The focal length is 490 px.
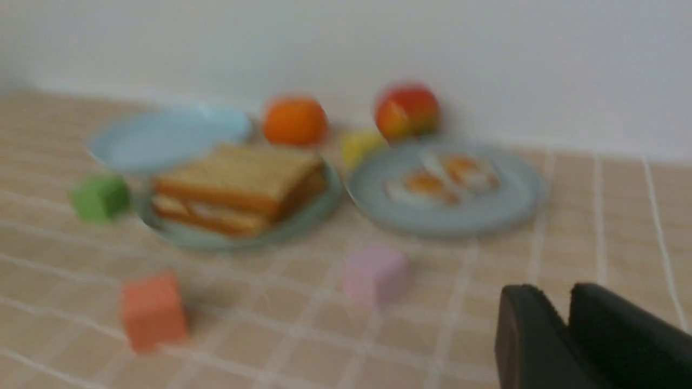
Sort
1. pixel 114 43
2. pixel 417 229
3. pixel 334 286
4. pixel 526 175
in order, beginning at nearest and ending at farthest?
1. pixel 334 286
2. pixel 417 229
3. pixel 526 175
4. pixel 114 43

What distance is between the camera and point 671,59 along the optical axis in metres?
0.486

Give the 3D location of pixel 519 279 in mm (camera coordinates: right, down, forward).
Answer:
(123, 57, 370)

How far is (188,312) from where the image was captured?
0.355 metres

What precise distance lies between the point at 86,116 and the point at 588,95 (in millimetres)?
658

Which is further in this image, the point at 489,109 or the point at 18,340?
the point at 489,109

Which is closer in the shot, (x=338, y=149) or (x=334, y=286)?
(x=334, y=286)

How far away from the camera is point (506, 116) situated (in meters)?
0.575

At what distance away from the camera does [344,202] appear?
0.476 meters

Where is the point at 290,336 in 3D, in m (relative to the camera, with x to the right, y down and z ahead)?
(-0.044, 0.090, 0.331)

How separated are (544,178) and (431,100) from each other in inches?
5.92

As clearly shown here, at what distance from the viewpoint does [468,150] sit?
536 mm

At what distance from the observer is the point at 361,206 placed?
440mm

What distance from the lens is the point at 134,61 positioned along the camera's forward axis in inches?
29.57

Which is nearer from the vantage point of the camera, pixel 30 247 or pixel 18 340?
pixel 18 340

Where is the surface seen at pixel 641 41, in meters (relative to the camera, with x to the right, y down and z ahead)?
(0.283, -0.161, 0.489)

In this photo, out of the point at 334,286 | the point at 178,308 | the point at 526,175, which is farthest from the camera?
the point at 526,175

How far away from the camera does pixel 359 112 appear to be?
2.117 ft

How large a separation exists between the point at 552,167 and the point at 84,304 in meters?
0.456

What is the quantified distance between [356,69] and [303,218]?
267 mm

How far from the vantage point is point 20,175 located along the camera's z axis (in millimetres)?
555

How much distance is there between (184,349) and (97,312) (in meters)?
0.084

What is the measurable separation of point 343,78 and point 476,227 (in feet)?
1.008
